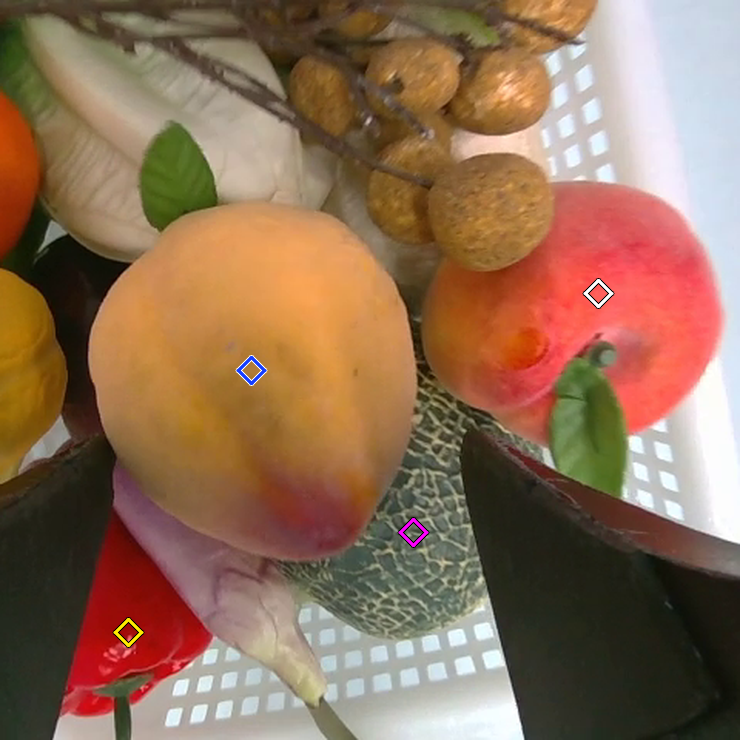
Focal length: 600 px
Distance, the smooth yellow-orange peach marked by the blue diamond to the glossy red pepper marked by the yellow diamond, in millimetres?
109mm.

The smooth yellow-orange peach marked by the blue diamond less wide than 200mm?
Yes.

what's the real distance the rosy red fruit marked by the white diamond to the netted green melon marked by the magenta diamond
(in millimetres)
81mm.

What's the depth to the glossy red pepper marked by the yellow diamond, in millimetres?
180mm.

